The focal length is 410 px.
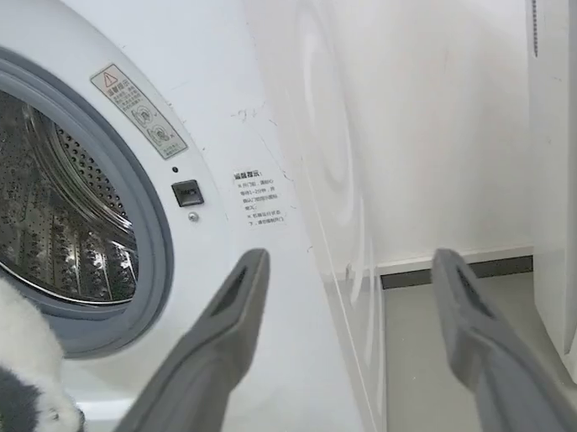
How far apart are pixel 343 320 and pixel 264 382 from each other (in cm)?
10.4

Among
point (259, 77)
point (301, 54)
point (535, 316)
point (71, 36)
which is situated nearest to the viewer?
point (259, 77)

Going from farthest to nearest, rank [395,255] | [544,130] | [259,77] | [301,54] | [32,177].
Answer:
[395,255], [32,177], [544,130], [301,54], [259,77]

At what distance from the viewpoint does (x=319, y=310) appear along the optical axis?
1.226ft

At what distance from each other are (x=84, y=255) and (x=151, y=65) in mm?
451

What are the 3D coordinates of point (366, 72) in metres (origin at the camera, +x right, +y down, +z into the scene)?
(0.141, -0.261, 0.753)

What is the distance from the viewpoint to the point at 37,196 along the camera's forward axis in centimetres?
66.5

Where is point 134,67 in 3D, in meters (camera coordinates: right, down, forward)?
(-0.114, -0.111, 0.330)

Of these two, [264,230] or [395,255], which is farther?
[395,255]

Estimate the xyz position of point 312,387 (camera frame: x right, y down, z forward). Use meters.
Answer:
(0.024, 0.178, 0.418)

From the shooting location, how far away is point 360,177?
0.84 m

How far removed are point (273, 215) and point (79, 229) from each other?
17.70 inches

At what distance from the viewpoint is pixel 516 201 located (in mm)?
789

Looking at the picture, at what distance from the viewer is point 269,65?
314 millimetres

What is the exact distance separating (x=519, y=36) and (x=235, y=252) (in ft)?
2.05

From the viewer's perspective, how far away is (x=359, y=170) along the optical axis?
834 mm

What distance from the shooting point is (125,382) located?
0.49m

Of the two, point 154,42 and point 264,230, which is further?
point 264,230

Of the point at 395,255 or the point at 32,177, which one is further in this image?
the point at 395,255

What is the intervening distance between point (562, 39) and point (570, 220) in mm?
222

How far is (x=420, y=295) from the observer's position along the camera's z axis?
2.985ft

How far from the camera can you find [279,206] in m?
0.34

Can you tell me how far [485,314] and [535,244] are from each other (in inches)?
26.65
